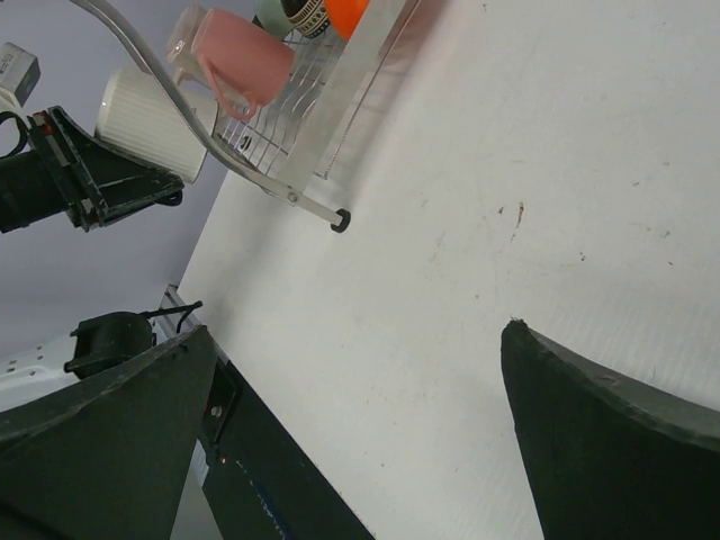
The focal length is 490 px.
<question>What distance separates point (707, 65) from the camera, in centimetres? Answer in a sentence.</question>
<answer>Point (707, 65) lies at roughly 25.2 centimetres from the camera.</answer>
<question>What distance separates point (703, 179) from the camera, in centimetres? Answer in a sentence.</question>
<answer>Point (703, 179) lies at roughly 23.5 centimetres from the camera.</answer>
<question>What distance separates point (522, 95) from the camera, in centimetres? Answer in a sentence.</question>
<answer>Point (522, 95) lies at roughly 34.7 centimetres from the camera.</answer>
